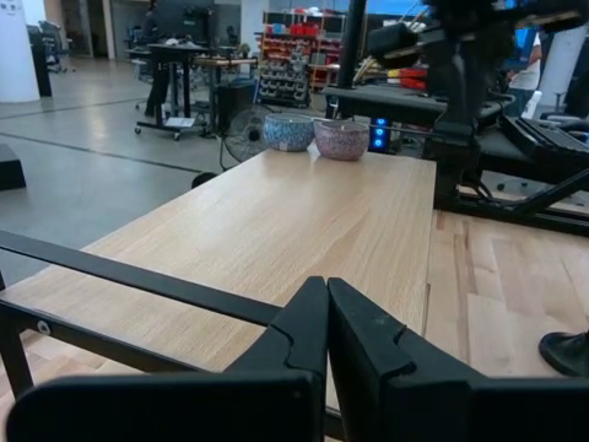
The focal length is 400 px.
How far does the camera sit from the point at <525, 242> (cm)?
62.5cm
Tell me the distance from the viewpoint to the point at <421, 36>. In cm, please.
39.9cm
Tell me the distance from the viewpoint to the point at <555, 403>. In cm, please.
3.6cm
